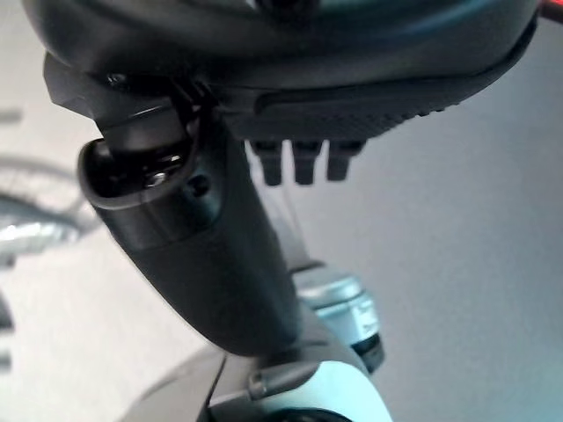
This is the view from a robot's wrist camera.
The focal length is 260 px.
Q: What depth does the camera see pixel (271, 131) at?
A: ~7.6 cm.
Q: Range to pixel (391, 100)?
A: ~6.1 cm.
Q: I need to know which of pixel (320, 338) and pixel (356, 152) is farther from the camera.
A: Pixel (320, 338).
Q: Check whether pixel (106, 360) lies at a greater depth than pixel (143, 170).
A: Yes.
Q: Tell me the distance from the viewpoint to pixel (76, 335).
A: ~54.4 cm.
